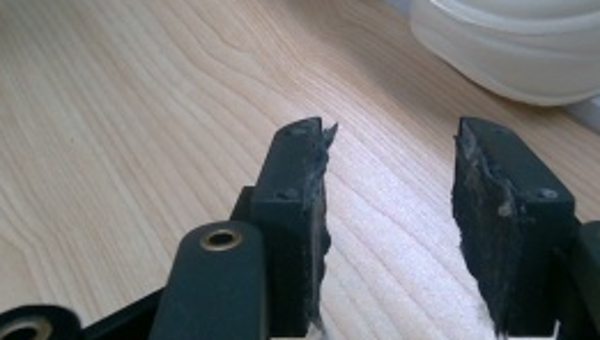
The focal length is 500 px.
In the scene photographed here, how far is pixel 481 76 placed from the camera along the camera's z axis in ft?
0.553

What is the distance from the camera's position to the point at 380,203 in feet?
0.602

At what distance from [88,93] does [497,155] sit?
0.213 meters

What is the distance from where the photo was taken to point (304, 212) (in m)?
0.075

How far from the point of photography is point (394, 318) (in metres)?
0.162

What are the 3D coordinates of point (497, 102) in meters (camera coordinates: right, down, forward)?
(0.081, -0.028, 0.195)

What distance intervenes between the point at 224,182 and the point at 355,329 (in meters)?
0.077

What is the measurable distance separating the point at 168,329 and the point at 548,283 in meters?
0.056

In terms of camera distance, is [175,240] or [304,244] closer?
[304,244]

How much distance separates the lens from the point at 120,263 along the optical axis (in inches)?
7.65

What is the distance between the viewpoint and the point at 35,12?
0.290m

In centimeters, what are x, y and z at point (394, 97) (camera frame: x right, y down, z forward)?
(4.0, -3.1, 20.7)

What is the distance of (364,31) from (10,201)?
0.169 meters

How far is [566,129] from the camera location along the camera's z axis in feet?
0.598

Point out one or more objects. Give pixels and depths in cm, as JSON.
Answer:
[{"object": "table", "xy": [72, 109], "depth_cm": 24.2}]

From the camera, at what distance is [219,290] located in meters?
0.063

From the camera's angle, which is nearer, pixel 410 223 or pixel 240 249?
pixel 240 249

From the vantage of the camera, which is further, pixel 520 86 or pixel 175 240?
pixel 175 240
